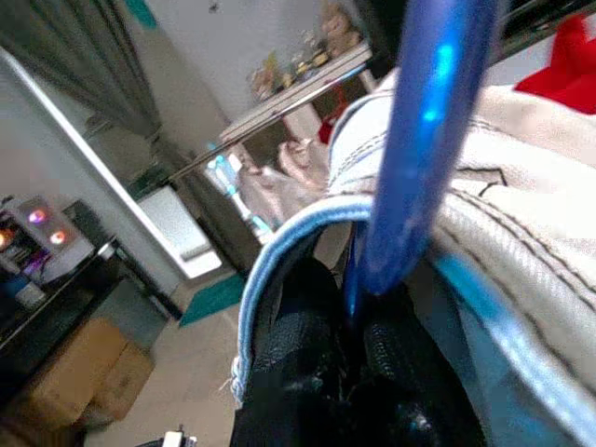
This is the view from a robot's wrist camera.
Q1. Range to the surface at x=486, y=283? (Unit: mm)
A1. 61 millimeters

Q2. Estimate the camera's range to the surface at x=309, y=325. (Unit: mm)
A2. 66 millimeters

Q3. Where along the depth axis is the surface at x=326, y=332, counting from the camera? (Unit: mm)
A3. 65 millimeters

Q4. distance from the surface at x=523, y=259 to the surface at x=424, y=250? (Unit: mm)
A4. 16 millimeters

